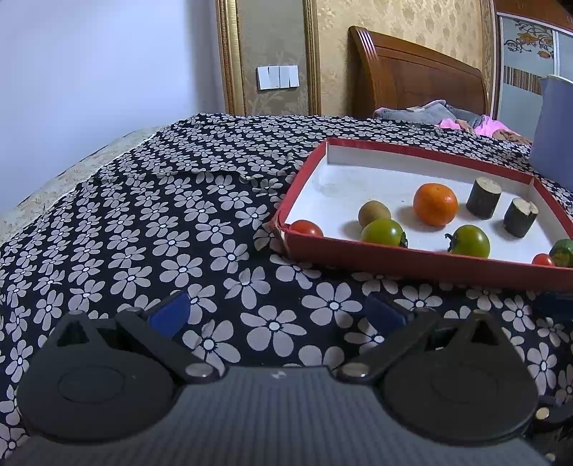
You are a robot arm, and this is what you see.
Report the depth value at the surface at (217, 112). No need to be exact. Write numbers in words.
ninety-two centimetres

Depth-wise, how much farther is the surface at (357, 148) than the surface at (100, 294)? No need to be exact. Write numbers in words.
fifteen centimetres

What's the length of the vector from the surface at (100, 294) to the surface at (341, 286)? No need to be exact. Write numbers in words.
eighteen centimetres

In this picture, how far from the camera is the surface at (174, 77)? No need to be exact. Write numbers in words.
seventy-nine centimetres

